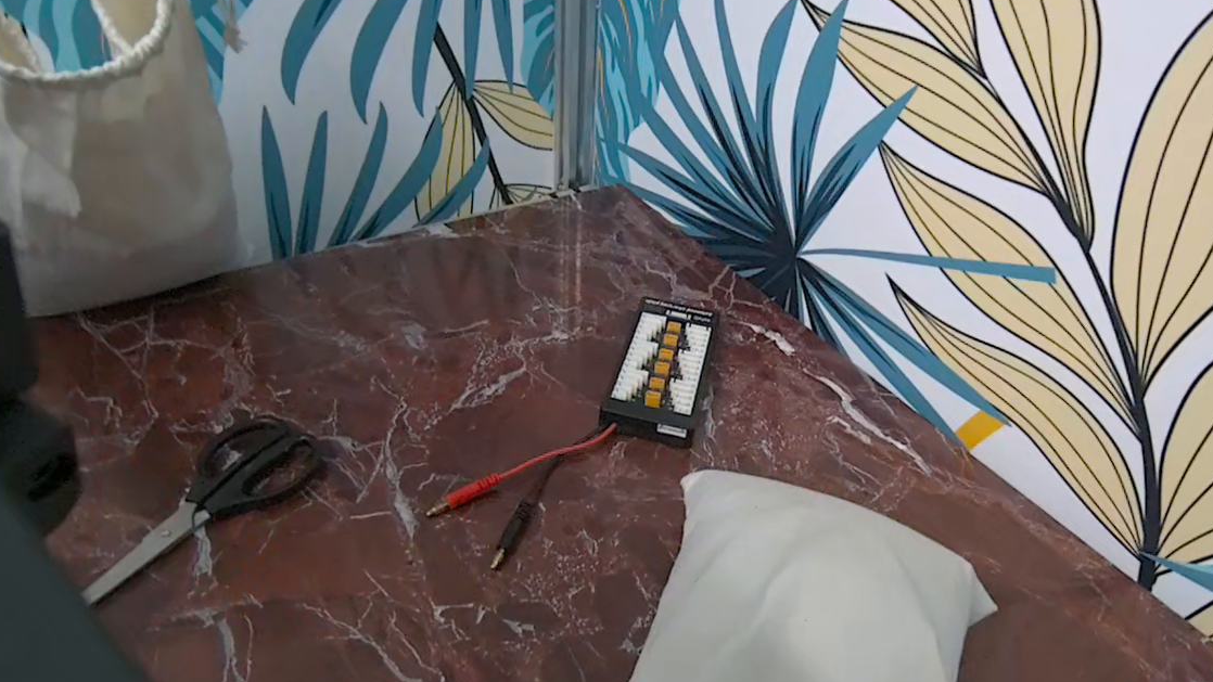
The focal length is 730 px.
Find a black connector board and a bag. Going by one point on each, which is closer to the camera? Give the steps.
Black connector board: at (658, 387), depth ≈ 53.4 cm
Bag: at (86, 152), depth ≈ 36.4 cm
Comparison: 36.4 < 53.4
Closer: bag
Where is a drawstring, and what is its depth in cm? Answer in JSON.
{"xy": [230, 16], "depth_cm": 55.7}
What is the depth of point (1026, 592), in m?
0.470
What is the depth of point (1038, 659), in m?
0.435
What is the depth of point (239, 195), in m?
0.627
